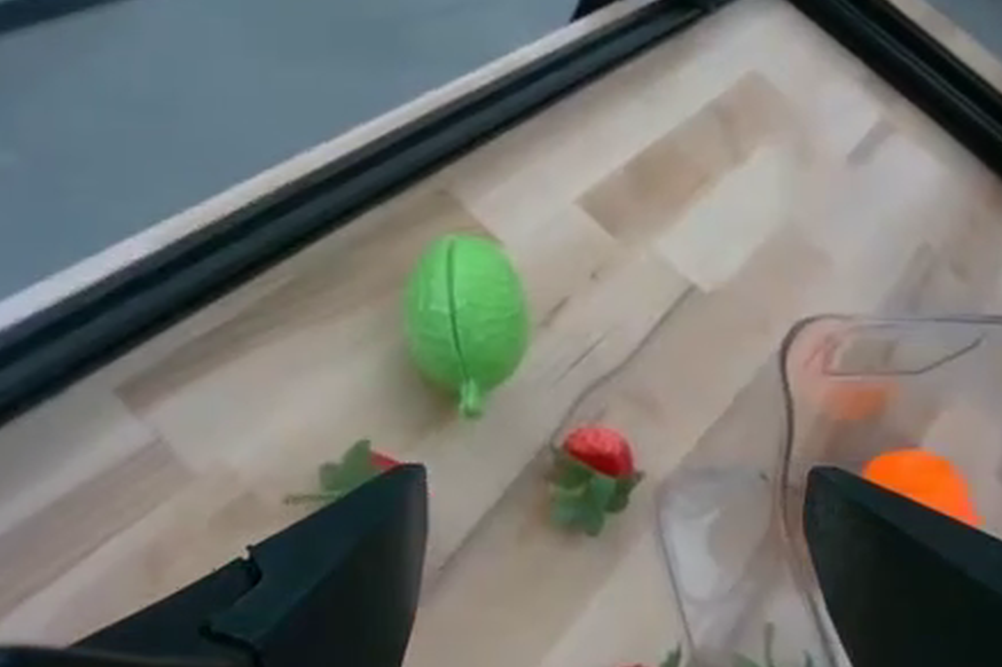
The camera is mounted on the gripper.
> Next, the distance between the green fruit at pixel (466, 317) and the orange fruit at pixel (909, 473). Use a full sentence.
Between the green fruit at pixel (466, 317) and the orange fruit at pixel (909, 473), the distance is 20.6 cm.
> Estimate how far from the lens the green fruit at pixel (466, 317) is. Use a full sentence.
From the viewpoint of this photo, the green fruit at pixel (466, 317) is 27.6 cm away.
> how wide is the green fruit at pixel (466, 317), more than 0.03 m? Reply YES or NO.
YES
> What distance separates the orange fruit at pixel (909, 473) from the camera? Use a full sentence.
Looking through the camera, the orange fruit at pixel (909, 473) is about 32.6 cm away.
